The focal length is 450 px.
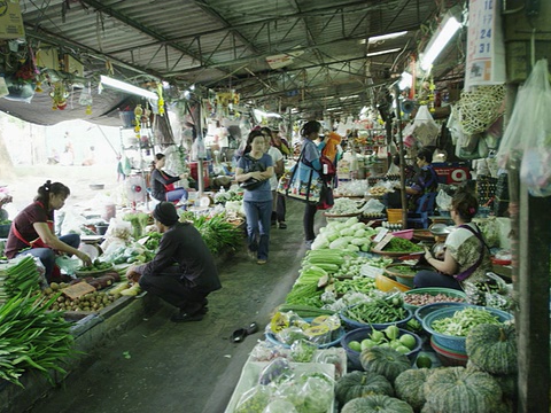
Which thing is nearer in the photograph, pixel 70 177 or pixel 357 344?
pixel 357 344

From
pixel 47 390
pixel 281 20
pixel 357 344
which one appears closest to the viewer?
pixel 357 344

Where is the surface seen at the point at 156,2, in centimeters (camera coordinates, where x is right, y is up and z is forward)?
(-159, 273, 600)

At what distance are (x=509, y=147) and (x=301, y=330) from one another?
1.98m

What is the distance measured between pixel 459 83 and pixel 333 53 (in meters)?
3.85

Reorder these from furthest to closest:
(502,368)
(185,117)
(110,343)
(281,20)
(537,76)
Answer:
(185,117) > (281,20) > (110,343) > (502,368) > (537,76)

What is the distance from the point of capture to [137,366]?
4.16 m

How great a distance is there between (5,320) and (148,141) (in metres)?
8.07

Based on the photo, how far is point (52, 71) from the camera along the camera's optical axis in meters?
6.13

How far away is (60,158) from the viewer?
84.1 feet

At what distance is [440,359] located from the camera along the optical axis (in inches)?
108

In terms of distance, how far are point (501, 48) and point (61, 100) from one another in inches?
242

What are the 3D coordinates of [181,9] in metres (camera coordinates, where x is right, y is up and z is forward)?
(-1.35, 2.84, 6.45)

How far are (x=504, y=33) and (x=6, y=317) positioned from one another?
3.83 metres

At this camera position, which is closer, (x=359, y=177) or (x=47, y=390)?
(x=47, y=390)

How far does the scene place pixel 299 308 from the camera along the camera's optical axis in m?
3.66

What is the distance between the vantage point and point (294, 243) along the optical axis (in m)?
8.84

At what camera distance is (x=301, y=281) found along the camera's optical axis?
182 inches

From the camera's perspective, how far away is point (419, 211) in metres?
7.46

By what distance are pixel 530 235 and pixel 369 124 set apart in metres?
25.8

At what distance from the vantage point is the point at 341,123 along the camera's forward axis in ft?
134

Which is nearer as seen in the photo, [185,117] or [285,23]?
[285,23]

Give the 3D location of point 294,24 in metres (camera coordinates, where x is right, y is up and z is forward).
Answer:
(0.33, 3.21, 7.90)
